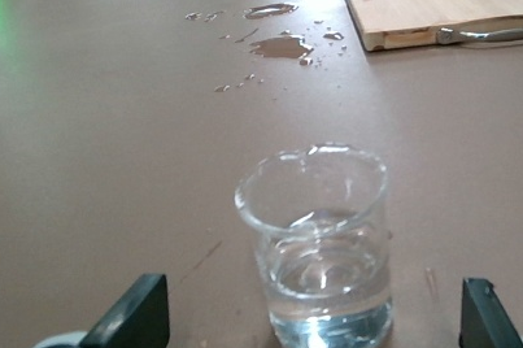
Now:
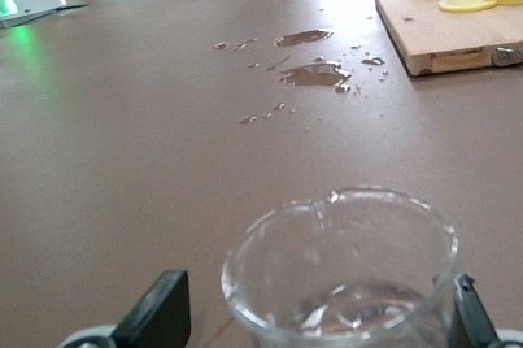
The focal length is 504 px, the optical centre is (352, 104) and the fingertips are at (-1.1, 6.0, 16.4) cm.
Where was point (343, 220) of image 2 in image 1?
[318, 166]
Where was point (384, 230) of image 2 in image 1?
[346, 174]
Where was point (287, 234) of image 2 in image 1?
[279, 174]
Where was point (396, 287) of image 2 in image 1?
[349, 212]
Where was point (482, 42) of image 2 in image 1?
[428, 22]
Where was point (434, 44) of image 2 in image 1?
[386, 23]
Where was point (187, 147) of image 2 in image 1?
[168, 113]
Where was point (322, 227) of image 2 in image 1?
[303, 171]
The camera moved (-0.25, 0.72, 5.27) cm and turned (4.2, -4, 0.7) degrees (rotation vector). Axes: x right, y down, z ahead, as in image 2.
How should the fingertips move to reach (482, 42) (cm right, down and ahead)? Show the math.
Match in image 1: (428, 22)
Lens distortion: small
Without the rotation = (428, 22) rotated by (-4.2, 4, -0.7) degrees = (463, 58)
Parallax in x = 463 - 482 = -19 px
Pixels from centre = 463 - 352 = 111 px
Depth = (focal length * move right - pixels from centre * move ahead) / parallax = (504 * (-0.25) - 111 * 5.27) / (-19) = (-126 - 584.97) / (-19) = -710.97 / (-19) = 37.4 cm
Right of the camera = (x - centre x) * depth / focal length = (482 - 352) * 37.4 / 504 = 9.6 cm
Down from the camera = (y - centre y) * depth / focal length = (42 - 104) * 37.4 / 504 = -4.6 cm
Offset = (right, down, depth) - fingertips = (9.6, -4.6, 37.4) - (-1.1, 6.0, 16.4) = (10.7, -10.6, 21.0) cm
Would the fingertips close on that exact spot? no
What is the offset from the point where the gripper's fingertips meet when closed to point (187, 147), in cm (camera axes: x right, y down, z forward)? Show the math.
Match in image 1: (168, 113)
Lens distortion: small
Without the rotation = (168, 113) rotated by (-4.2, 4, -0.7) degrees = (207, 151)
Parallax in x = 207 - 187 = 20 px
Pixels from centre = 207 - 352 = -145 px
Depth = (focal length * move right - pixels from centre * move ahead) / parallax = (504 * (-0.25) - (-145) * 5.27) / 20 = (-126 - (-764.15)) / 20 = 638.15 / 20 = 31.9 cm
Right of the camera = (x - centre x) * depth / focal length = (187 - 352) * 31.9 / 504 = -10.4 cm
Down from the camera = (y - centre y) * depth / focal length = (147 - 104) * 31.9 / 504 = 2.7 cm
Offset = (right, down, depth) - fingertips = (-10.4, 2.7, 31.9) - (-1.1, 6.0, 16.4) = (-9.3, -3.3, 15.5) cm
Would the fingertips close on that exact spot? no
